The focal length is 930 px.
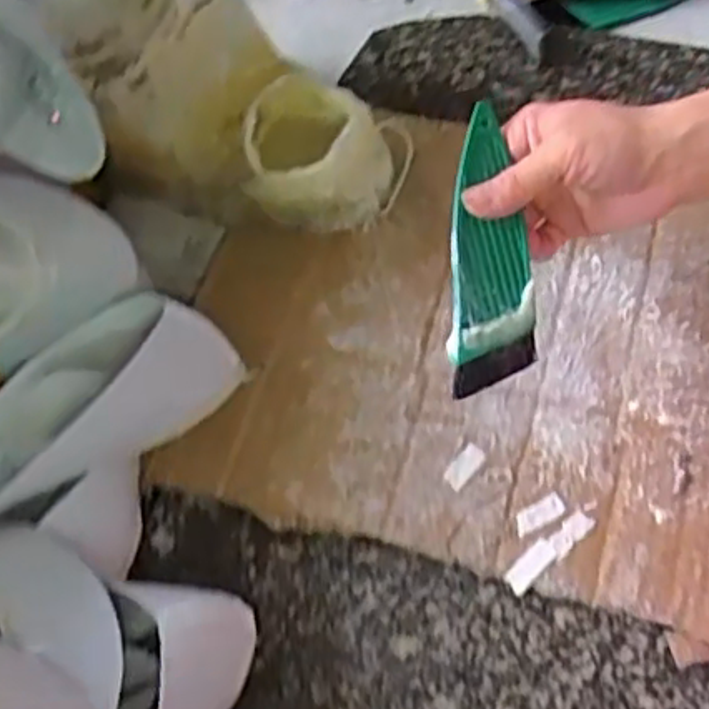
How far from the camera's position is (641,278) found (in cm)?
51.7

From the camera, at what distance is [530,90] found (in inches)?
23.47

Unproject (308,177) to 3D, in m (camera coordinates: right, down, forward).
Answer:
(-0.024, -0.099, 0.525)

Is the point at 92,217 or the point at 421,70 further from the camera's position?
the point at 421,70

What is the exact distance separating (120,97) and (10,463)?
0.197 metres

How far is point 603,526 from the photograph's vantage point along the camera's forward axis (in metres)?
0.466

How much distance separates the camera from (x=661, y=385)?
48.9cm

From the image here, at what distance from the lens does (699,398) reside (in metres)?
0.480

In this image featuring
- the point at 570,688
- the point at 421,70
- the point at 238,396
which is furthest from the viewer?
the point at 421,70

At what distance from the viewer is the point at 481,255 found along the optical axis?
0.422 metres

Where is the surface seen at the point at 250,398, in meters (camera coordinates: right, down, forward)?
(-0.054, 0.024, 0.519)

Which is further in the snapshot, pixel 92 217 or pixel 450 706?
pixel 92 217

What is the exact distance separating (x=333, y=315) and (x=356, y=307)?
0.015 m

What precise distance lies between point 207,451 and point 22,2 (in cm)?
24.7

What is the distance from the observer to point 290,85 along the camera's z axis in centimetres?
53.7

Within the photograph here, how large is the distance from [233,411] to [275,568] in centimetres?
8.7

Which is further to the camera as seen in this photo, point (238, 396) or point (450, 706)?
point (238, 396)

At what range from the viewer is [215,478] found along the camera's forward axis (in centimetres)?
51.7

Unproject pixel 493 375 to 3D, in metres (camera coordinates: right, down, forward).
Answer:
(0.063, 0.009, 0.411)

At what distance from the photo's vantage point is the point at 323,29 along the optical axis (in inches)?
26.25

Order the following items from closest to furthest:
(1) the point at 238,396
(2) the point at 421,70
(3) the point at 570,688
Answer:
1. (3) the point at 570,688
2. (1) the point at 238,396
3. (2) the point at 421,70

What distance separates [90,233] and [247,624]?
23.0 cm

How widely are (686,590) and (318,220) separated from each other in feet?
0.947
